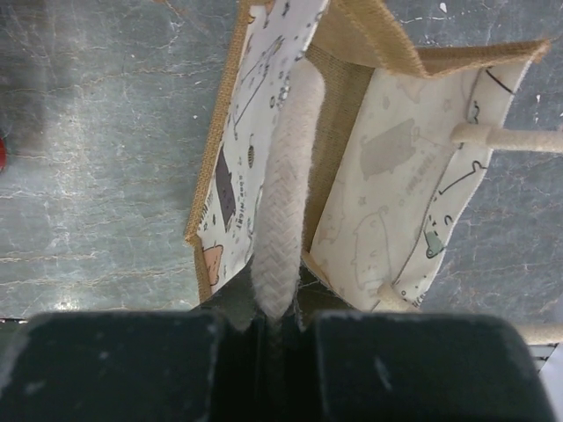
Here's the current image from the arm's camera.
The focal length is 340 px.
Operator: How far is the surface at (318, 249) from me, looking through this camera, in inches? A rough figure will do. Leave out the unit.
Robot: 12
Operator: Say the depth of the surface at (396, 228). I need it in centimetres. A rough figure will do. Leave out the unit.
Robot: 23
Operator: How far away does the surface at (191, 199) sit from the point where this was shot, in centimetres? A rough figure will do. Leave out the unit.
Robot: 31
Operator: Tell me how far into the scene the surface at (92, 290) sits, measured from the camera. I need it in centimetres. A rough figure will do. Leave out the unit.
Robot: 32
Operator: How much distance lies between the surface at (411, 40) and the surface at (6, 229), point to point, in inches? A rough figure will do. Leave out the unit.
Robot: 15
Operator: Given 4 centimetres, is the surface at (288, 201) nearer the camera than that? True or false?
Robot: false
